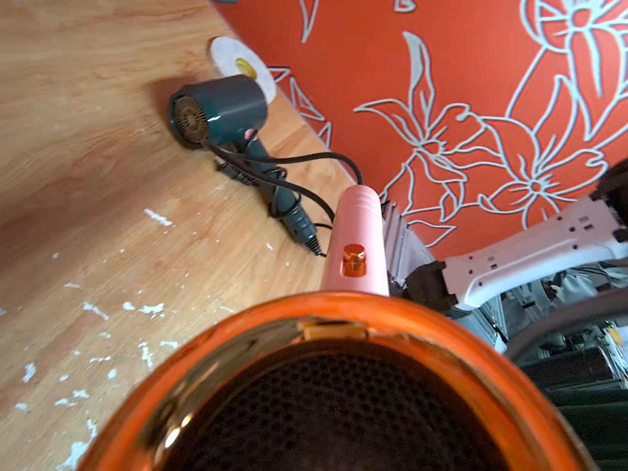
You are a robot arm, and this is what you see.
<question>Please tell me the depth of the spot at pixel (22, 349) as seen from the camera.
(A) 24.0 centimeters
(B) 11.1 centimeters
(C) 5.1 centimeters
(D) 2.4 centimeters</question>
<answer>(A) 24.0 centimeters</answer>
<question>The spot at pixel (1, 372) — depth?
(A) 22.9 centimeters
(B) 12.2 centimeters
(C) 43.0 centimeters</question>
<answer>(A) 22.9 centimeters</answer>
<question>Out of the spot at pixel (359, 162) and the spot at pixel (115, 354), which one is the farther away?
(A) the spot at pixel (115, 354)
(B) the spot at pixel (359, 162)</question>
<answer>(B) the spot at pixel (359, 162)</answer>
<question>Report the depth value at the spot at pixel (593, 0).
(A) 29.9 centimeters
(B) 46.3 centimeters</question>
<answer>(B) 46.3 centimeters</answer>
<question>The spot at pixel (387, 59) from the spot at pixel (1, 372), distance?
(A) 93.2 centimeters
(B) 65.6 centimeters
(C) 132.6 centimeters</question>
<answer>(B) 65.6 centimeters</answer>
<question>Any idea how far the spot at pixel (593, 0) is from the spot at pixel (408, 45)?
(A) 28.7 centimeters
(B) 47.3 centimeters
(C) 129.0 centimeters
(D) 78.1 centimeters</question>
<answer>(A) 28.7 centimeters</answer>
